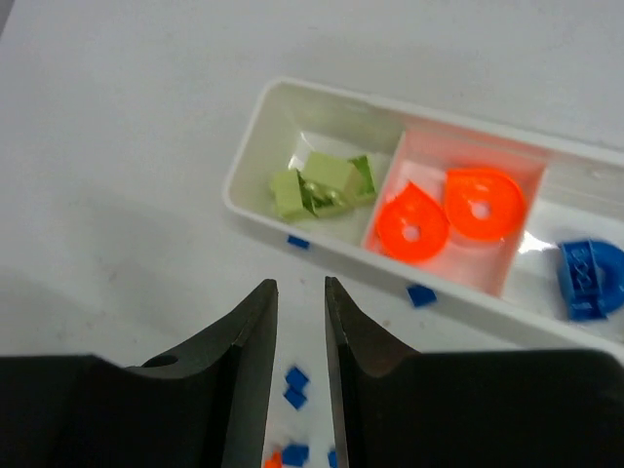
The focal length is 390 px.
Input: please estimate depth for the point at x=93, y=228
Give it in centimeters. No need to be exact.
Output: 37 cm
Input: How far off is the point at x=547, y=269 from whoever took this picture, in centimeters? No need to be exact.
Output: 25 cm
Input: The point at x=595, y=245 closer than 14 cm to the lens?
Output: no
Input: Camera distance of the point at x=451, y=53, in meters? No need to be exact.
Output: 0.29 m
